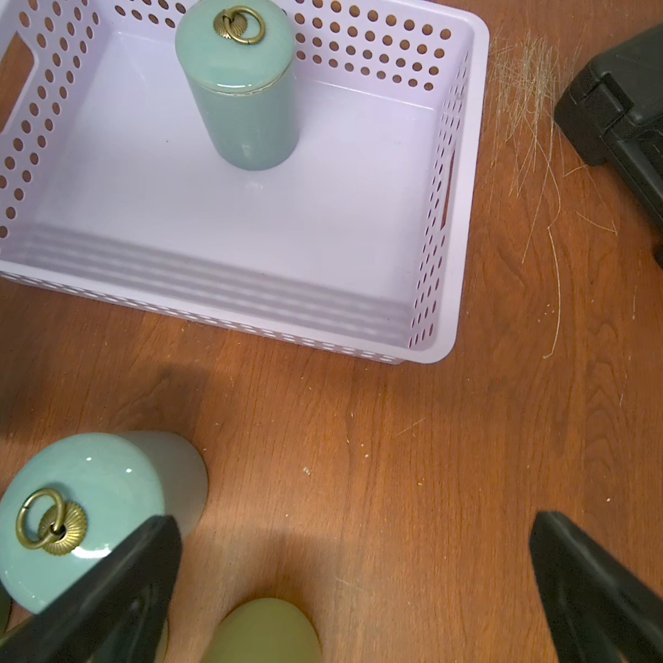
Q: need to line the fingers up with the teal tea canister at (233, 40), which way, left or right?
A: left
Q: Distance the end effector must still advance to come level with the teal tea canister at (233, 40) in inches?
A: roughly 8.9 in
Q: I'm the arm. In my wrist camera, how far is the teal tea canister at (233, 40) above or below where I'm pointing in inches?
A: 5.3 in up
